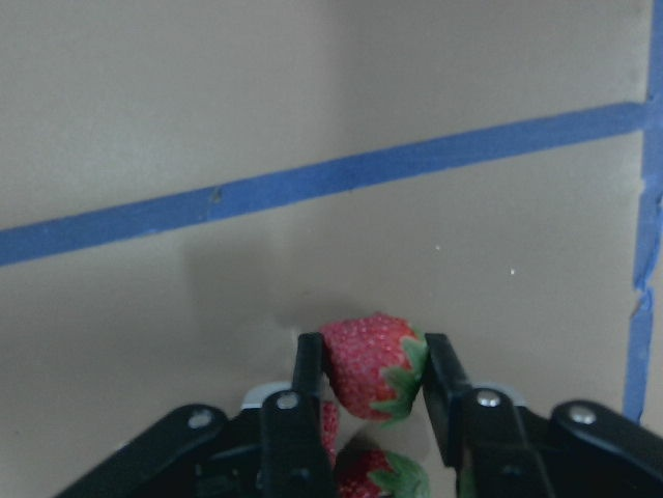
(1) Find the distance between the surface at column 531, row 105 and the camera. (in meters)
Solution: Approx. 0.143 metres.
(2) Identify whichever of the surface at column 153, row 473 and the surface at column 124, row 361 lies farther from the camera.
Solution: The surface at column 124, row 361.
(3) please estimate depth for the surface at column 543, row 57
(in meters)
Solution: Approx. 0.139 metres.
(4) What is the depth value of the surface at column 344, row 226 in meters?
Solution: Approx. 0.145 metres.
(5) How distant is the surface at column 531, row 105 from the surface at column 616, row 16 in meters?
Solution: Approx. 0.034 metres.
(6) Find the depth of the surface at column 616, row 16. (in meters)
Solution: Approx. 0.138 metres.
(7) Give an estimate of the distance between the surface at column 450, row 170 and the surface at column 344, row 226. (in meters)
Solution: Approx. 0.036 metres.
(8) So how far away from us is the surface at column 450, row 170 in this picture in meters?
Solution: Approx. 0.145 metres.
